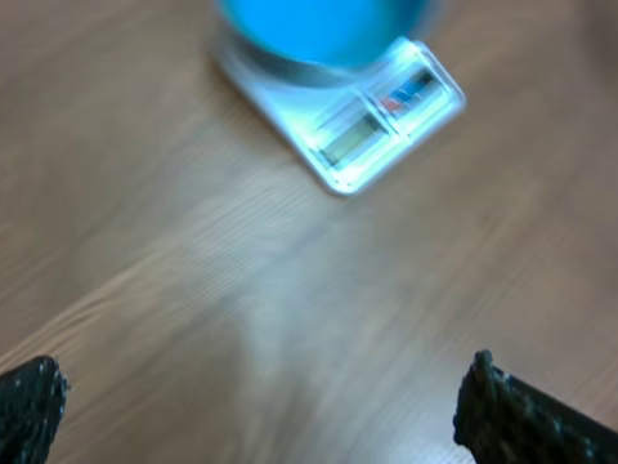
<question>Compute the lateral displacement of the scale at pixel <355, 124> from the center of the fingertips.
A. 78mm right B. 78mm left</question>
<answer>A</answer>
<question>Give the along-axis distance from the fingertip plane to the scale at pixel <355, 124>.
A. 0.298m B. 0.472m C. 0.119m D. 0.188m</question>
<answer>A</answer>
